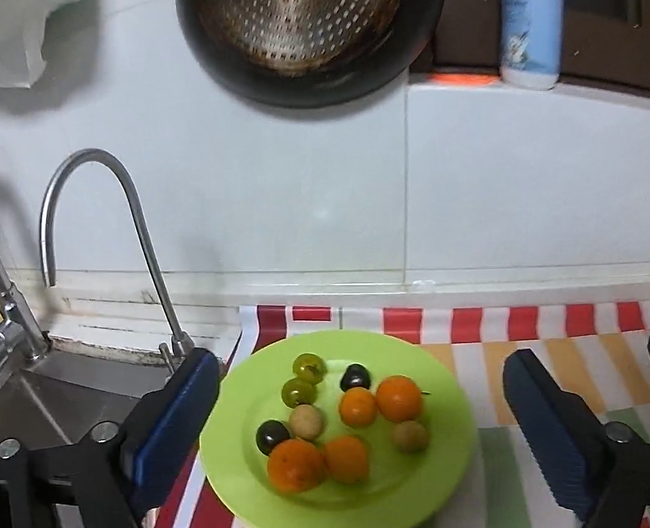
Depth of the green plate at (429, 424) from the viewer in mm? Answer in a sentence. -> The green plate at (429, 424) sits 288 millimetres from the camera.
Along the viewing direction, how far away is pixel (562, 63) in mm? Answer in a sentence. -> Seen from the camera, pixel (562, 63) lies at a depth of 321 millimetres.
which one closer to camera, the striped mat at (492, 513) or pixel (345, 187)? Answer in a sentence. -> Between the striped mat at (492, 513) and pixel (345, 187), the one that comes first in depth is the striped mat at (492, 513).
From the camera, how far is pixel (384, 106) in mm? Answer in a sentence. -> The camera sees pixel (384, 106) at a depth of 315 millimetres.
